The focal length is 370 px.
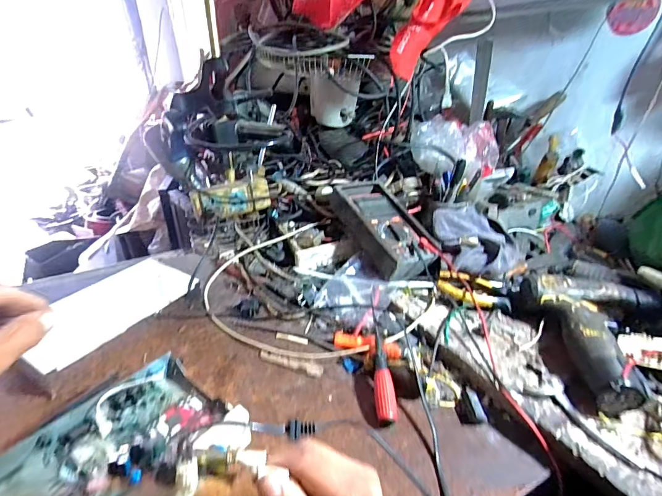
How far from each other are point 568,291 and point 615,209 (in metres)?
0.421

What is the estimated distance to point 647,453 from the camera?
35.9 cm

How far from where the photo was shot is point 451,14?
67.4cm

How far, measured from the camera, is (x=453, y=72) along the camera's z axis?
38.94 inches

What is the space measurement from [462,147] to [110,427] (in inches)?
28.77

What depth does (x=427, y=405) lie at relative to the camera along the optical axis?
1.357 feet

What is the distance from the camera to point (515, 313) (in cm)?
56.4

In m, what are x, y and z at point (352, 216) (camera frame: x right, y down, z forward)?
(0.038, -0.056, 0.654)

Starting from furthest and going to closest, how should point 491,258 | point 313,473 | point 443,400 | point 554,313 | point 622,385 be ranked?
point 491,258, point 554,313, point 443,400, point 622,385, point 313,473

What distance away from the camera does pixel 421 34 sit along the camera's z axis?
70.7 cm

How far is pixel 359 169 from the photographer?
2.882 ft

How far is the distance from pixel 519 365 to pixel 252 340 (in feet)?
1.146

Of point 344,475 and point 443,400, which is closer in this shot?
point 344,475

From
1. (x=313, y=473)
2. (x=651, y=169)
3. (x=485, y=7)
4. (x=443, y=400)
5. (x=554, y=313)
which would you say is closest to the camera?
(x=313, y=473)

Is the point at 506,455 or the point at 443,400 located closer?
the point at 506,455

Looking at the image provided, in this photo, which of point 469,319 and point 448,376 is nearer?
point 448,376

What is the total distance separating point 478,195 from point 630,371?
0.429 metres

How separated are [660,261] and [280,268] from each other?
597 mm

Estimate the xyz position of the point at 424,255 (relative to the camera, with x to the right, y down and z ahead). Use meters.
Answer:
(0.157, 0.012, 0.616)

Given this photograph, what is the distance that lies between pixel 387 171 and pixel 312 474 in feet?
2.325

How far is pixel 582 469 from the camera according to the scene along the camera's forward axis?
0.355 metres

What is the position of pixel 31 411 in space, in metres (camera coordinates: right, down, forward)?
(-0.340, 0.186, 0.416)

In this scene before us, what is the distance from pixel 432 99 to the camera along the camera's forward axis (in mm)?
946
